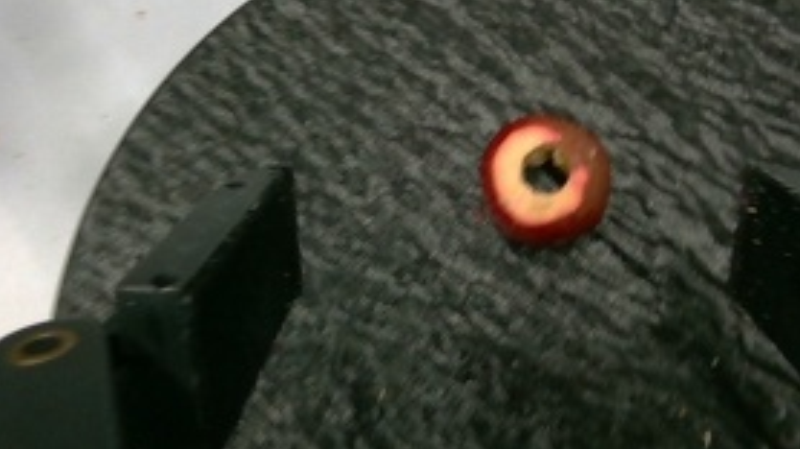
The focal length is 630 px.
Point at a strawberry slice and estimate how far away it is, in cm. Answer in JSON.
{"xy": [510, 200], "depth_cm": 13.5}
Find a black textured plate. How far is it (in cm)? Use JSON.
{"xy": [427, 56], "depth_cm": 15.9}
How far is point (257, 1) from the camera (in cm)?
16.2
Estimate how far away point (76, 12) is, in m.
0.201
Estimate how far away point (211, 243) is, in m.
0.076
